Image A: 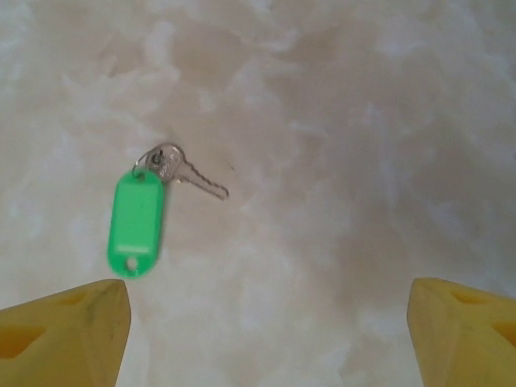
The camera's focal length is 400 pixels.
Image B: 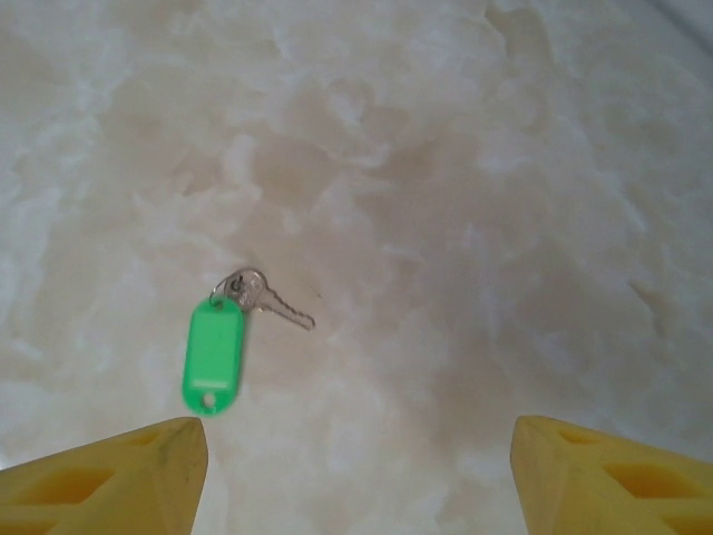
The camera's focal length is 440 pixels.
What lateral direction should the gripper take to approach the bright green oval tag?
left

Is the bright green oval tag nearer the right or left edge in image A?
left

